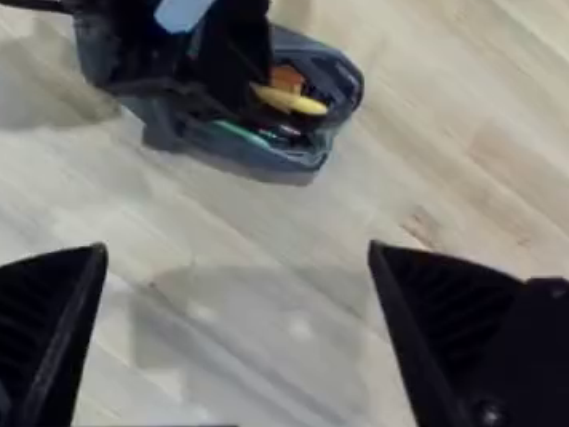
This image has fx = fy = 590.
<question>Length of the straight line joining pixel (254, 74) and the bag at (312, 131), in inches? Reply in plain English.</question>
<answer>Taking depth into account, pixel (254, 74) and the bag at (312, 131) are 4.9 in apart.</answer>
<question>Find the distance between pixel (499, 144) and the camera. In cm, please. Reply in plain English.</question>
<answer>The distance between the lens and pixel (499, 144) is 56.8 cm.</answer>
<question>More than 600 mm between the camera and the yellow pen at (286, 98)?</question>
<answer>No</answer>
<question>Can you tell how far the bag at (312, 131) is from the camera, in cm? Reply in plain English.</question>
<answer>The bag at (312, 131) appears at a camera distance of 46.8 cm.</answer>
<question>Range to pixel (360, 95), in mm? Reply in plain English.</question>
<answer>The distance between the lens and pixel (360, 95) is 474 mm.</answer>
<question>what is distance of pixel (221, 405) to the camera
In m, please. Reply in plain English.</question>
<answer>In this image, the depth of pixel (221, 405) is roughly 0.497 m.</answer>
